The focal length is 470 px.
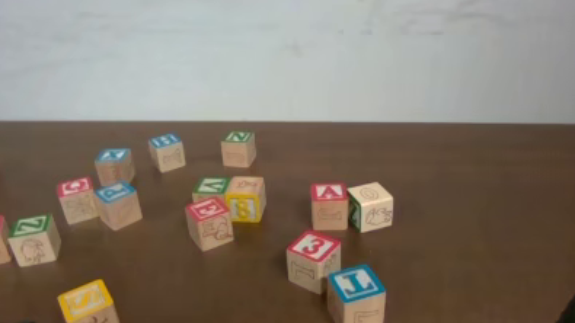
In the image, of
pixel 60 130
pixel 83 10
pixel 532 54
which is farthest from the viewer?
pixel 60 130

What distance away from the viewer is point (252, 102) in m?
0.63

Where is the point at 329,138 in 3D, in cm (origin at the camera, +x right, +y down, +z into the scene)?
(5.1, -2.7, 58.0)

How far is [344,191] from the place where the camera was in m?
0.41

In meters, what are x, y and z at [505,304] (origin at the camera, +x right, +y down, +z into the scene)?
(0.153, 0.101, 0.328)

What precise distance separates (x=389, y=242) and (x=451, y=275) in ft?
0.19

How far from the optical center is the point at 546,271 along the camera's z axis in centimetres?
35.7

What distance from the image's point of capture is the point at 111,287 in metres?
0.36

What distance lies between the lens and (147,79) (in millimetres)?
630

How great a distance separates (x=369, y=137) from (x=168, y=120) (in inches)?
10.90

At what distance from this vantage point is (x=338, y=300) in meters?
0.30

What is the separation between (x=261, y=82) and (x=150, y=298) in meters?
0.34

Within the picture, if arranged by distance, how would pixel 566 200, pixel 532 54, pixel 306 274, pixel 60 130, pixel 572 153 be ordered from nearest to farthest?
pixel 306 274 → pixel 566 200 → pixel 572 153 → pixel 532 54 → pixel 60 130

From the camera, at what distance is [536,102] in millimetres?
583

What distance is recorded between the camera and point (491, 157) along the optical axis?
0.52 meters

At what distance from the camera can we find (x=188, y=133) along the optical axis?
2.026 feet

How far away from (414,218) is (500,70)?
0.26 m

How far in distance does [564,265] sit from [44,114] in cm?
66.1

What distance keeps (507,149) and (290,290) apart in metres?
0.33

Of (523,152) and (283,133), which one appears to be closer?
(523,152)

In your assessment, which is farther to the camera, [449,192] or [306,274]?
[449,192]

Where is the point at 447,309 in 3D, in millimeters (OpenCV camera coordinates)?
(111, 103, 326)

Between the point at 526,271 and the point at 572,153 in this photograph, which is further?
the point at 572,153
